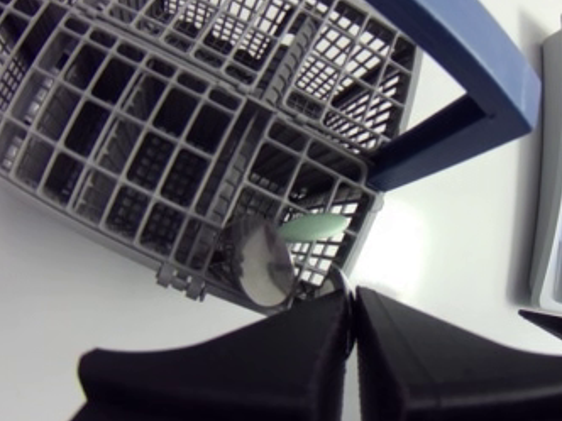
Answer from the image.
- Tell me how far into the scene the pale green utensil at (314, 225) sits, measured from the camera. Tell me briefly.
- About 0.132 m.
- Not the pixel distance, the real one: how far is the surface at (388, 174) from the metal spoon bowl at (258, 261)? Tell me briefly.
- It's about 0.062 m.
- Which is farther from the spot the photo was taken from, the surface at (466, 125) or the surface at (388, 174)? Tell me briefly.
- The surface at (388, 174) is deeper.
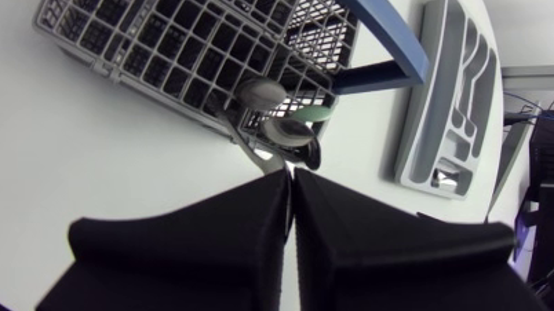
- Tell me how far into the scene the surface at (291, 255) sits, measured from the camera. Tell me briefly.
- About 0.399 m.
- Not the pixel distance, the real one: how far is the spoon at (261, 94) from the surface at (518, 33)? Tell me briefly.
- It's about 1.123 m.
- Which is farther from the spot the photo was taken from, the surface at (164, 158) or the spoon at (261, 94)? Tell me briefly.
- The surface at (164, 158) is deeper.
